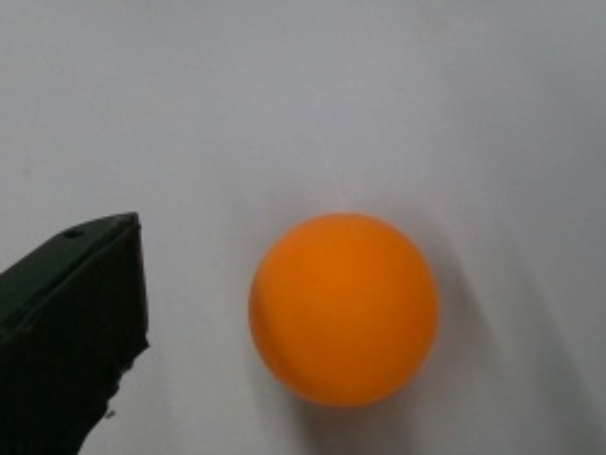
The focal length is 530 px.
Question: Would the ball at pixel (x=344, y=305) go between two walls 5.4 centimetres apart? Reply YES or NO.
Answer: YES

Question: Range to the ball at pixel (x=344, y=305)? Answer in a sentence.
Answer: The ball at pixel (x=344, y=305) has a depth from the camera of 9.9 centimetres.

